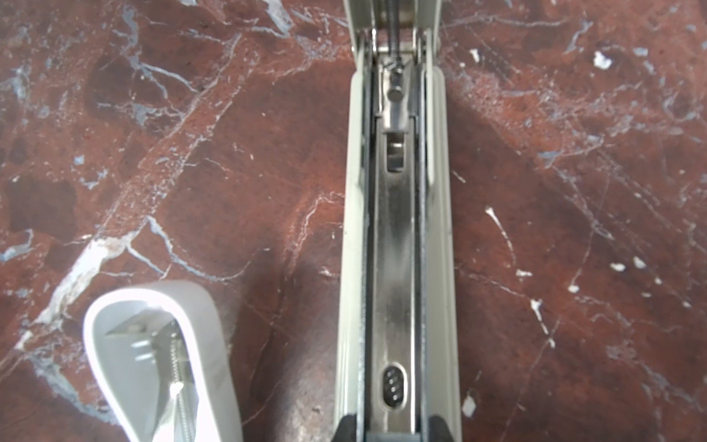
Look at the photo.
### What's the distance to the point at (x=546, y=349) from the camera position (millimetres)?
It's roughly 102 millimetres from the lens.

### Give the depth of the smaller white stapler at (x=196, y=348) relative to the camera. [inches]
I'd estimate 3.4 inches.

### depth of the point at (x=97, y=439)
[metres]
Depth: 0.127 metres.

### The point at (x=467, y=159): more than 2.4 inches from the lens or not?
yep

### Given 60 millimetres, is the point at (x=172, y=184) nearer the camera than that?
nope

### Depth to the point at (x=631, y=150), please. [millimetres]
Around 108 millimetres.

